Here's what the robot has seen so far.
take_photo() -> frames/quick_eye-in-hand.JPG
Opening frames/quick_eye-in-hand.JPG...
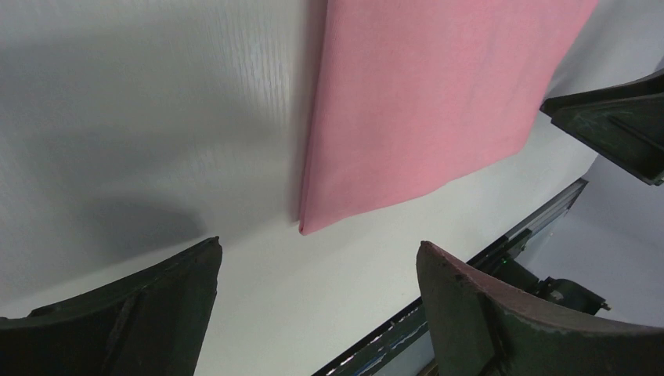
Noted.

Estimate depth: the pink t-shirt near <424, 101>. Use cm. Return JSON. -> {"value_cm": 18.1}
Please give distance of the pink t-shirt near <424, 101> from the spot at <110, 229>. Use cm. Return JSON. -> {"value_cm": 15.6}
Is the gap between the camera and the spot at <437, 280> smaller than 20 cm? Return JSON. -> {"value": true}
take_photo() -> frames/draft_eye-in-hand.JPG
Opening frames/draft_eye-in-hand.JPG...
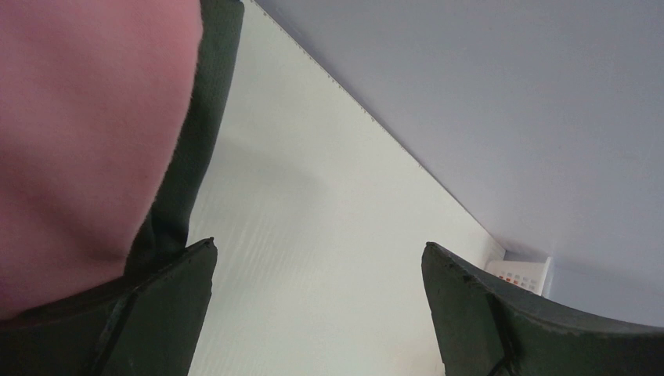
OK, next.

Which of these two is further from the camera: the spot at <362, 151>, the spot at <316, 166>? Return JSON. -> {"value": "spot at <362, 151>"}
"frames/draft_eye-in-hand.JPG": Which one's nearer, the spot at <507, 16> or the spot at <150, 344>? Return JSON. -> {"value": "spot at <150, 344>"}
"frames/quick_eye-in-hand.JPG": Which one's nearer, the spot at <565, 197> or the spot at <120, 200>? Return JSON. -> {"value": "spot at <120, 200>"}
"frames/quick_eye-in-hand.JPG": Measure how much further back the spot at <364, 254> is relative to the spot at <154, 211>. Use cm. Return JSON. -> {"value_cm": 12.7}
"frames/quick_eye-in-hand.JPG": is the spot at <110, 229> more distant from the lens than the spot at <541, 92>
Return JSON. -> {"value": false}
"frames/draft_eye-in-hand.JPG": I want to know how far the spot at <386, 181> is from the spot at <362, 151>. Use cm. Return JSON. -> {"value_cm": 4.8}
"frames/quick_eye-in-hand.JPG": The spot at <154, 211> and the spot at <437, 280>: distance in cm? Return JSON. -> {"value_cm": 11.0}
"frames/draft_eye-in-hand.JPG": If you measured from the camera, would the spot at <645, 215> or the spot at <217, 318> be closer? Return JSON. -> {"value": "spot at <217, 318>"}
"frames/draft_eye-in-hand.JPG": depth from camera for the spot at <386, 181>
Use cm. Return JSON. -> {"value_cm": 28.5}
